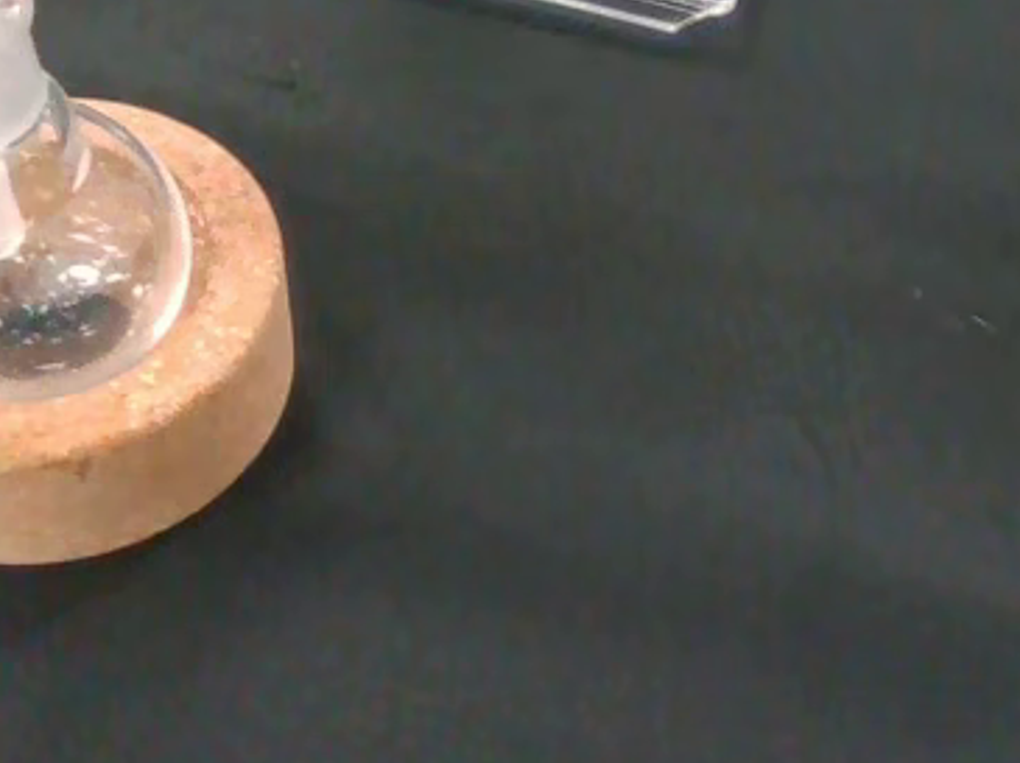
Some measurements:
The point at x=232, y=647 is 0.0 cm above the tabletop.
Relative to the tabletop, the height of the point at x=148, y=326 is 3.1 cm.
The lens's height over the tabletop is 26.0 cm.
